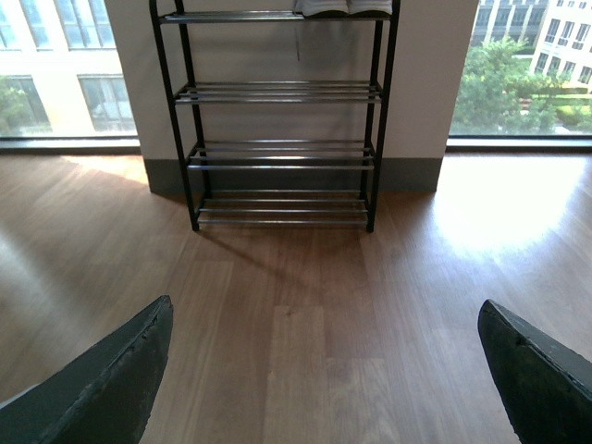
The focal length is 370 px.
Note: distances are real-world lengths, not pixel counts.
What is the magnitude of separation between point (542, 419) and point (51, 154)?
71.19 inches

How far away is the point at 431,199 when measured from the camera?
3.925 feet

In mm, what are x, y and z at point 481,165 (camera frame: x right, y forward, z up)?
(714, 1413, 237)

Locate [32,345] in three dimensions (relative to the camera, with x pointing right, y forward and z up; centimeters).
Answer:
(-51.3, 71.0, -23.2)

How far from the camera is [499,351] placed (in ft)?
0.29

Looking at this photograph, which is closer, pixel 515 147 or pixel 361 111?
pixel 361 111

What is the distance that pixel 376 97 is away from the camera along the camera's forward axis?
91.8cm

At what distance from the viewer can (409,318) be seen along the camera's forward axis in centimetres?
76.1

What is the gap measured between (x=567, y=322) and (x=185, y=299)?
2.621ft

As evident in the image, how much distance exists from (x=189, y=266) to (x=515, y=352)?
88.5 cm

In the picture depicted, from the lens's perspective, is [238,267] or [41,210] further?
[41,210]

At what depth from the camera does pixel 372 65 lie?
98.5cm

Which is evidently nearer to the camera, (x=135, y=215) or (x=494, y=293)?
(x=494, y=293)

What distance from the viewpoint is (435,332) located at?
731 millimetres

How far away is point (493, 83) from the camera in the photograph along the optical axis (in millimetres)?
1358

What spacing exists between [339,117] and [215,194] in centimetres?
47.3

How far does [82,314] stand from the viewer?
2.536 feet
